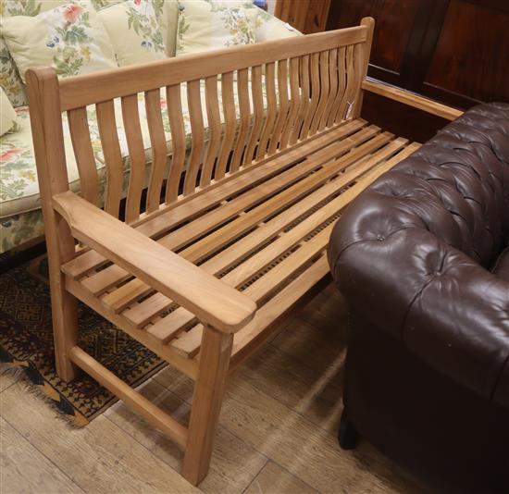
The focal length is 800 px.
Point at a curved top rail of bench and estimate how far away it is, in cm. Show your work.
Position in the image: (195, 67)
Edges: (62, 95), (365, 31)
Apparent size = sqrt((365 - 62)^2 + (95 - 31)^2) = 310 px
Actual size ≈ 93.0 cm
Distance = focal length * actual size / apparent size = 800 * 93.0 / 310 = 240.0 cm
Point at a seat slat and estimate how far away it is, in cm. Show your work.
Position in the image: (241, 203)
Edges: (105, 298), (377, 129)
Apparent size = sqrt((377 - 105)^2 + (298 - 129)^2) = 320 px
Actual size ≈ 109.2 cm
Distance = focal length * actual size / apparent size = 800 * 109.2 / 320 = 273.0 cm
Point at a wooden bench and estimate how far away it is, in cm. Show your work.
Position in the image: (204, 203)
Edges: (71, 377), (367, 18)
Apparent size = sqrt((367 - 71)^2 + (377 - 18)^2) = 465 px
Actual size ≈ 145.7 cm
Distance = focal length * actual size / apparent size = 800 * 145.7 / 465 = 250.7 cm
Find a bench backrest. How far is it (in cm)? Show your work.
Position in the image: (229, 104)
Edges: (38, 157), (366, 71)
Apparent size = sqrt((366 - 38)^2 + (157 - 71)^2) = 339 px
Actual size ≈ 113.8 cm
Distance = focal length * actual size / apparent size = 800 * 113.8 / 339 = 268.6 cm
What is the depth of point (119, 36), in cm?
335.0
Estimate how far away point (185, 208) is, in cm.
262.2
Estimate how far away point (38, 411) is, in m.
2.52
